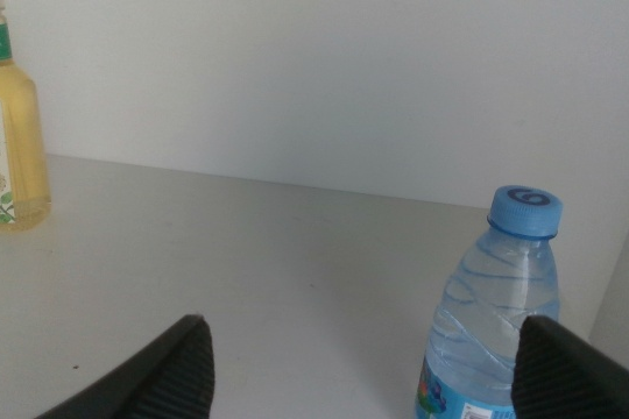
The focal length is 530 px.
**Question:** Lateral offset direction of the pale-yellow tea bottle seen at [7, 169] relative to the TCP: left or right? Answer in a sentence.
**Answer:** I'm going with left.

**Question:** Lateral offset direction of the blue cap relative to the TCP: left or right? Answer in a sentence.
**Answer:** I'm going with right.

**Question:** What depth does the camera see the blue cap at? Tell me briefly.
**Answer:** Roughly 234mm.

